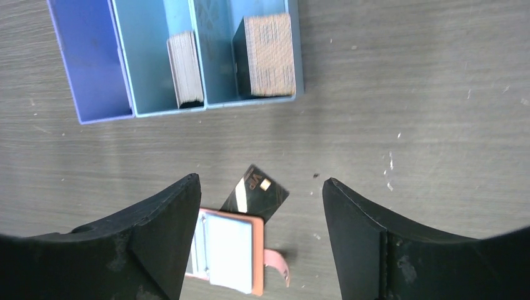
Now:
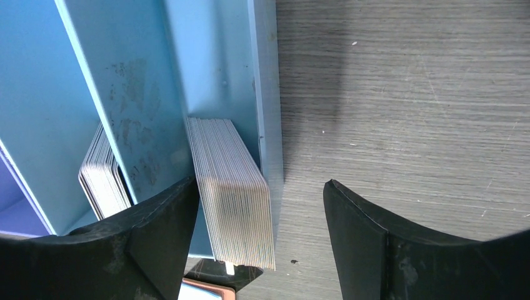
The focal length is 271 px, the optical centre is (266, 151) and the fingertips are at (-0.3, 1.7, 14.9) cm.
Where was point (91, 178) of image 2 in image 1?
[175, 45]
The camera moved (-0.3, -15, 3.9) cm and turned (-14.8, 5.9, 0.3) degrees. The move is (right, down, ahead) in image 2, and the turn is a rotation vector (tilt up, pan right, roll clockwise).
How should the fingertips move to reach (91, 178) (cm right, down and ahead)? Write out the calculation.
Match in image 1: (175, 45)
Lens distortion: small
Without the rotation = (175, 45) rotated by (14.8, -5.9, -0.3) degrees = (124, -54)
Shift in y = -54 - 178 = -232 px
Pixels from centre = -54 - 151 = -205 px
Depth = (focal length · move down - pixels from centre · move ahead) / shift = (271 · (-15) - (-205) · 3.9) / (-232) = (-4065 - (-799.5)) / (-232) = -3265.5 / (-232) = 14.1 cm
Right of the camera = (x - centre x) · depth / focal length = (91 - 266) · 14.1 / 271 = -9.1 cm
Down from the camera = (y - centre y) · depth / focal length = (178 - 151) · 14.1 / 271 = 1.4 cm
From the fingertips = (right, down, depth) - fingertips = (-9.1, 1.4, 14.1) - (-0.3, 1.7, 14.9) = (-8.8, -0.3, -0.8) cm
Between the fingers? no
